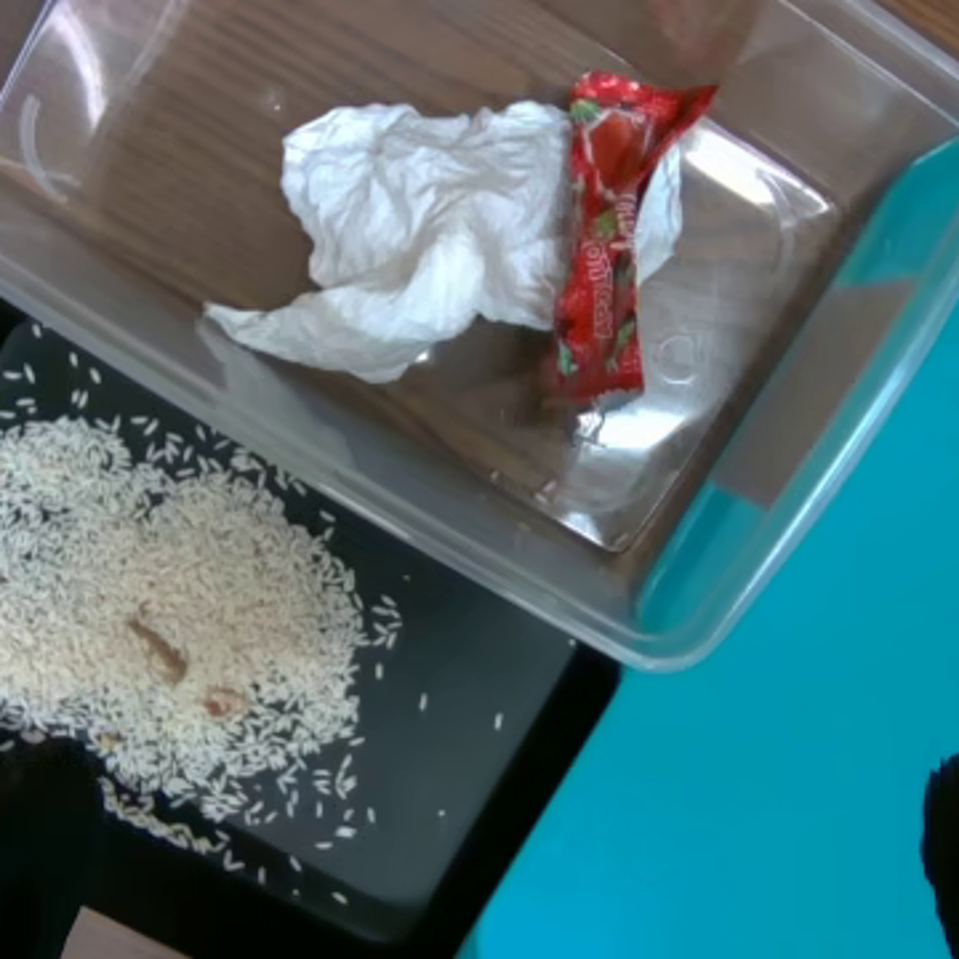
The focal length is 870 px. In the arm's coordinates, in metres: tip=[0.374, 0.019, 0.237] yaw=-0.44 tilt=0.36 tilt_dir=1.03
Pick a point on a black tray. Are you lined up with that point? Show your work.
Black tray: at (480, 656)
Spot straight below the gripper: (493, 546)
Error right in the image ≈ -0.003 m
Error up in the image ≈ -0.060 m
Image right, in the arm's axes = (cos(yaw), sin(yaw)) = (cos(-0.44), sin(-0.44)) = (0.905, -0.426)
Image up, in the arm's axes = (-sin(yaw), cos(yaw)) = (0.426, 0.905)
Move = error right * image right + error up * image up = -0.003 * (0.905, -0.426) + (-0.060) * (0.426, 0.905) = (-0.028, -0.053) m
New position = tip + move = (0.374, 0.019) + (-0.028, -0.053) = (0.346, -0.034) m
Length of the move = sqrt((-0.028)^2 + (-0.053)^2) = 0.060 m
Lined up (within 0.02 m)? 0.060 >= 0.02, so no
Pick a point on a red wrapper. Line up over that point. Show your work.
Red wrapper: at (630, 115)
Spot straight below the gripper: (493, 546)
Error right in the image ≈ 0.047 m
Error up in the image ≈ 0.140 m
Image right, in the arm's axes = (cos(yaw), sin(yaw)) = (cos(-0.44), sin(-0.44)) = (0.905, -0.426)
Image up, in the arm's axes = (-sin(yaw), cos(yaw)) = (0.426, 0.905)
Move = error right * image right + error up * image up = 0.047 * (0.905, -0.426) + 0.140 * (0.426, 0.905) = (0.102, 0.107) m
New position = tip + move = (0.374, 0.019) + (0.102, 0.107) = (0.476, 0.126) m
Length of the move = sqrt(0.102^2 + 0.107^2) = 0.148 m
Lined up before the move (within 0.02 m)? 0.148 >= 0.02, so no
